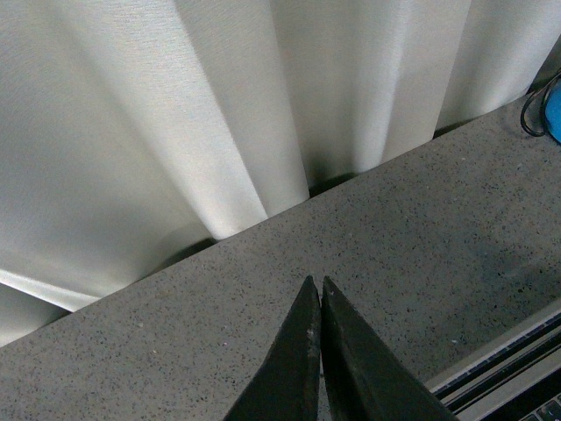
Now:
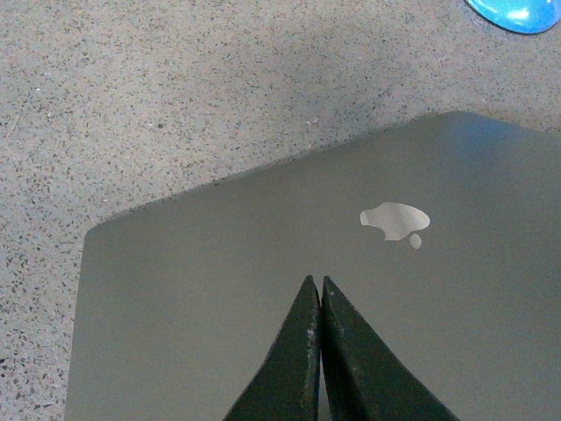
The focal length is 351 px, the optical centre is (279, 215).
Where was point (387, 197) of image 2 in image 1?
out of view
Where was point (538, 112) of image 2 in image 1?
out of view
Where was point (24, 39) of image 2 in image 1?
[208, 317]
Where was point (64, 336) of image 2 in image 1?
out of view
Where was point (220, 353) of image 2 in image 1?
out of view
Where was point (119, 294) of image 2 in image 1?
out of view
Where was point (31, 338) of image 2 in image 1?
out of view
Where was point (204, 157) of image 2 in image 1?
hidden
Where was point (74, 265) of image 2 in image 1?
out of view
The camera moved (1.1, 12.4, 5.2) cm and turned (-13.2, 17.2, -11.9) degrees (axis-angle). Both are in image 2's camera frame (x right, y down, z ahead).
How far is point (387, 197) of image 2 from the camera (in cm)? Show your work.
In image 1: out of view, so can't triangulate
Depth ≈ 26.3 cm
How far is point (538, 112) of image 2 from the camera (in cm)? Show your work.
In image 1: out of view, so can't triangulate
Depth ≈ 33.4 cm
